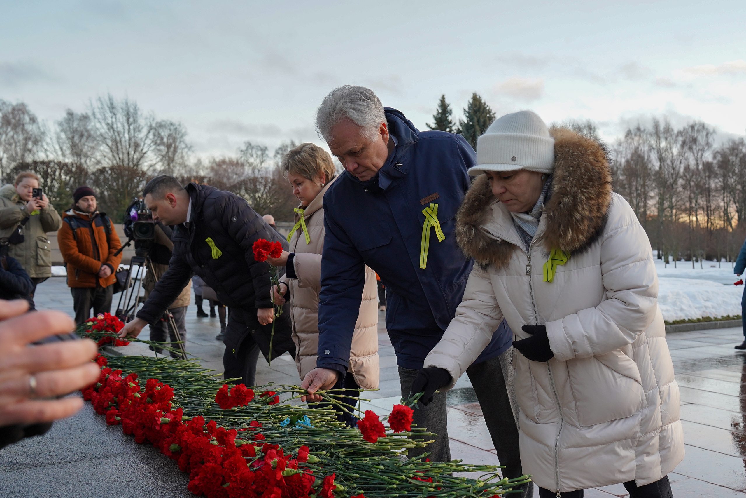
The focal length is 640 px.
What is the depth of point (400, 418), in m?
1.854
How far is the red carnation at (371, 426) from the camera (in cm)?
182.4
